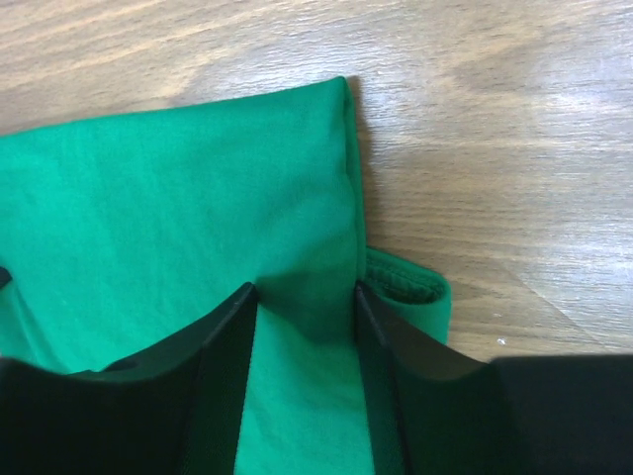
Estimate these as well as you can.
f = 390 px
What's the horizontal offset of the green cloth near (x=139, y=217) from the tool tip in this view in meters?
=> left by 0.071 m
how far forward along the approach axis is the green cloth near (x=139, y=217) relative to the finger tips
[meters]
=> roughly 0.034 m
